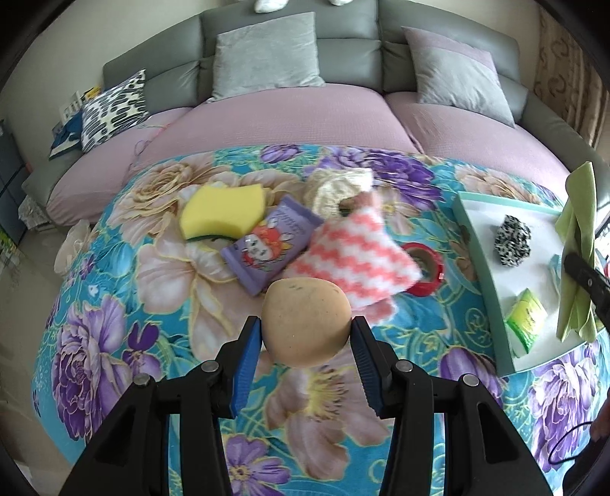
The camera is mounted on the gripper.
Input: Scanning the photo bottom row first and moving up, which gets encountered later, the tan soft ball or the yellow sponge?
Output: The yellow sponge
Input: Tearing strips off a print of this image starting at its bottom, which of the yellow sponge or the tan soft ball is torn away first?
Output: The tan soft ball
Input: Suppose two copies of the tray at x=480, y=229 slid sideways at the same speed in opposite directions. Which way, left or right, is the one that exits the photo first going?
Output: Right
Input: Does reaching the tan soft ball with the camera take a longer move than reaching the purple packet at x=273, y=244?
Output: No
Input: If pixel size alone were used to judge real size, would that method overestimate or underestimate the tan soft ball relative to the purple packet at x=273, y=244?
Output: Overestimate
